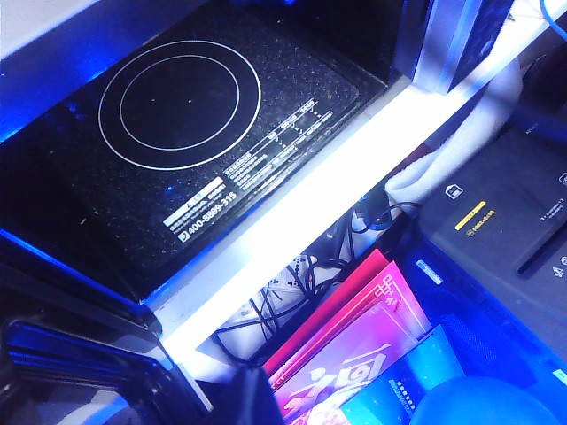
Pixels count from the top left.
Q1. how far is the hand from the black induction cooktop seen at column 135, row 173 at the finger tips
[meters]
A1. approx. 0.307 meters

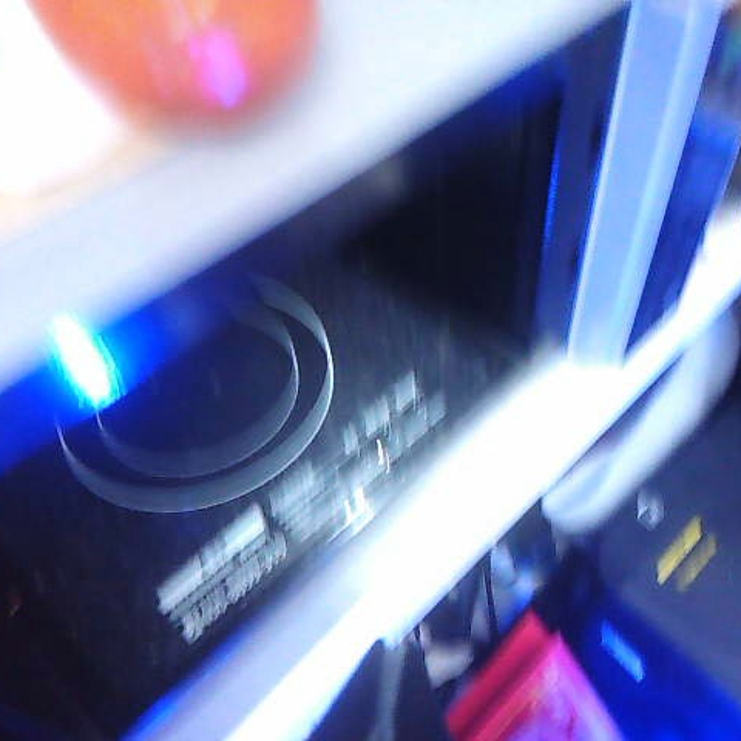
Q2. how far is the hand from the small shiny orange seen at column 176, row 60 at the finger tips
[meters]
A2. approx. 0.153 meters

